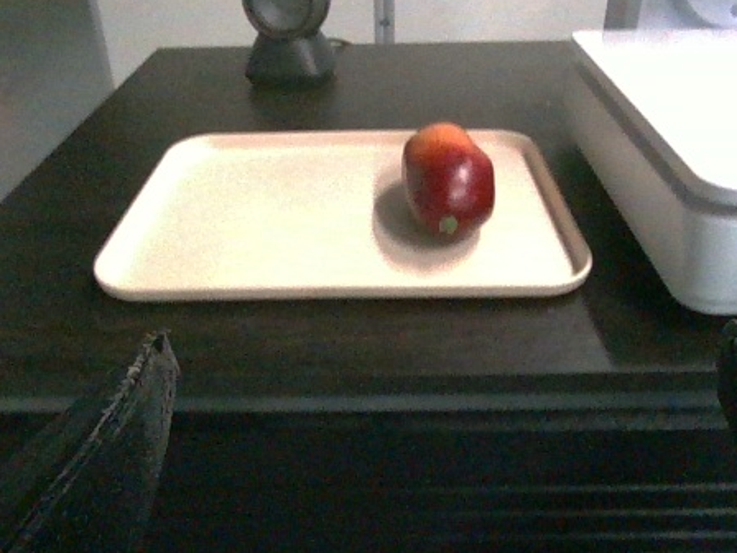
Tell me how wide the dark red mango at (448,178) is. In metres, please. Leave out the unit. 0.057
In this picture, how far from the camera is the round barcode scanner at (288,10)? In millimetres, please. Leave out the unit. 692
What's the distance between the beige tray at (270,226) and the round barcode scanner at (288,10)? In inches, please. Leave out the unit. 12.7
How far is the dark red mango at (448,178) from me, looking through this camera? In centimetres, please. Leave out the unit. 41.1
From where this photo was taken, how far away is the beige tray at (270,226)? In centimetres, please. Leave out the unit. 46.1
